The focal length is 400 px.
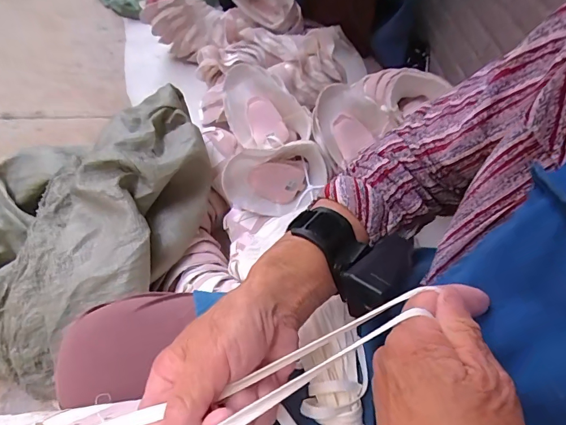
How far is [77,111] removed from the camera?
1262mm

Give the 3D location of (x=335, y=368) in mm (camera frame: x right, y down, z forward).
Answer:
(43, 130, 329)

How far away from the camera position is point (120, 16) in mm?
1811

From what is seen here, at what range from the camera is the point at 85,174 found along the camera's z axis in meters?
0.669

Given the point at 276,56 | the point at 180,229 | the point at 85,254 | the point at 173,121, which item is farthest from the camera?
the point at 276,56

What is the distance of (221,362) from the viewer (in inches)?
8.29

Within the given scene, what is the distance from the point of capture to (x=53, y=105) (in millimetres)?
1247

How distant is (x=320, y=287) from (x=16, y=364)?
593 millimetres

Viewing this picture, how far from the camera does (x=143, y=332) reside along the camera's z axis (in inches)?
11.84

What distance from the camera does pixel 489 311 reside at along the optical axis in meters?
0.237

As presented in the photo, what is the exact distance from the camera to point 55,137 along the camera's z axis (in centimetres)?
121.4

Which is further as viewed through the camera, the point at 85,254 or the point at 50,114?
the point at 50,114

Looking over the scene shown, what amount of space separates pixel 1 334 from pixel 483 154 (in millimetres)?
707

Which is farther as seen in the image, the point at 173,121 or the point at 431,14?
the point at 431,14

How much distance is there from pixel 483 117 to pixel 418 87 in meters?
0.668

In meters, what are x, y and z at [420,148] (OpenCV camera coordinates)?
(0.111, -0.052, 0.321)

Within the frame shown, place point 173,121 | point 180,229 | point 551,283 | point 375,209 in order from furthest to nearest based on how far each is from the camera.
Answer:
point 173,121, point 180,229, point 375,209, point 551,283

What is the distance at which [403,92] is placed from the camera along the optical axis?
0.883 metres

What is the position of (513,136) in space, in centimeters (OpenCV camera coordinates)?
(14.0, -4.6, 24.3)

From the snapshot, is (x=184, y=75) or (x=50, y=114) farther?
(x=184, y=75)

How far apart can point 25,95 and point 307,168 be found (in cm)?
121.0

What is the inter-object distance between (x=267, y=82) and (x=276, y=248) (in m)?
0.613

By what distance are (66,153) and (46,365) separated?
0.444 m
